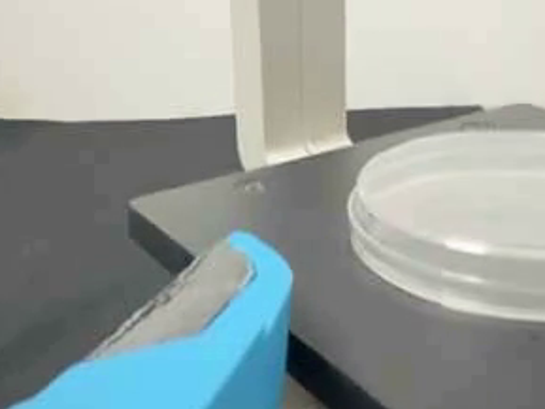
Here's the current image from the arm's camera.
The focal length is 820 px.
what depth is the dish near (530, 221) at 0.212 metres
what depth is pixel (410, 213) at 0.213 metres
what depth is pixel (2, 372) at 0.539 metres
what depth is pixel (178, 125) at 1.021 metres
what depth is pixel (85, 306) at 0.610 metres
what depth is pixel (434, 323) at 0.187 metres
